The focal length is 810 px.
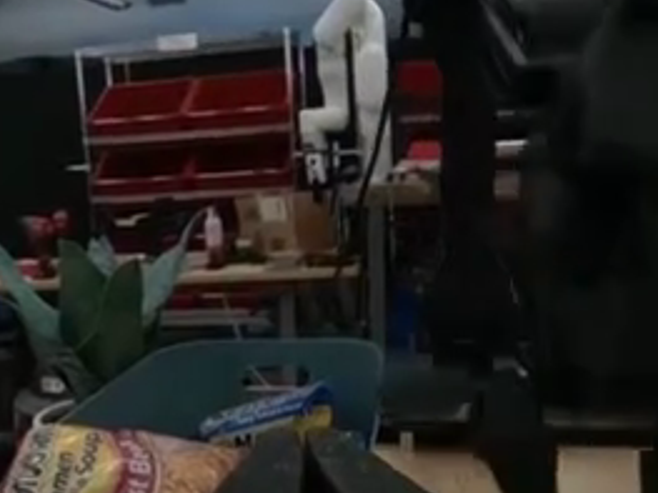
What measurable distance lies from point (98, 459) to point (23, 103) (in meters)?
3.665

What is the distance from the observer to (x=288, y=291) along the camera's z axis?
227.2cm

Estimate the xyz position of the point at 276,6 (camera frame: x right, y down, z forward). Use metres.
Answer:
(-0.318, -1.366, 4.792)

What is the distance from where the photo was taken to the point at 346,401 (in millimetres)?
596

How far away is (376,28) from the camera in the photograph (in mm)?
2266

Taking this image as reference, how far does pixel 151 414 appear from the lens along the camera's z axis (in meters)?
0.545

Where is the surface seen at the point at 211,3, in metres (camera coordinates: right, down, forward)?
(-0.694, -1.393, 4.785)

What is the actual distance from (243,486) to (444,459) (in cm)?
64.8

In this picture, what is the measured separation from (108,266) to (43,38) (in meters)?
4.565

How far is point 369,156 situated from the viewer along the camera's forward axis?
2.235 meters

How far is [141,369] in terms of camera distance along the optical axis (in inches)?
21.61

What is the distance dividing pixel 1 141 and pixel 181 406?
3.462 meters

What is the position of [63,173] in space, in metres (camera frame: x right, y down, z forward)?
(-1.214, -0.331, 3.636)

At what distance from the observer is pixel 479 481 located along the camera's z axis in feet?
2.138

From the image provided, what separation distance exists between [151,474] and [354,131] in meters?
1.965

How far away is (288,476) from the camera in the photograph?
8.4cm

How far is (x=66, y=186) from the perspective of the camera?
3.630m

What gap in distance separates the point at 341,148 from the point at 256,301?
503 mm
